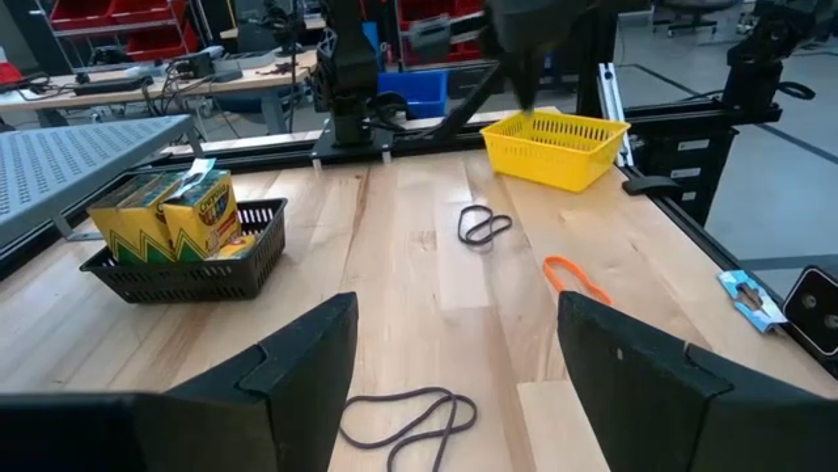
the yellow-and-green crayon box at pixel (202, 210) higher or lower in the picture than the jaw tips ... higher
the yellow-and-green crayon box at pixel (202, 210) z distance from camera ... 14.0 in
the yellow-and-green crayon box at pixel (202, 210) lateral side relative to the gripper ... left
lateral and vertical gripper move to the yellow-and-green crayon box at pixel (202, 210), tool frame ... 7.8 in to the left and 1.7 in down
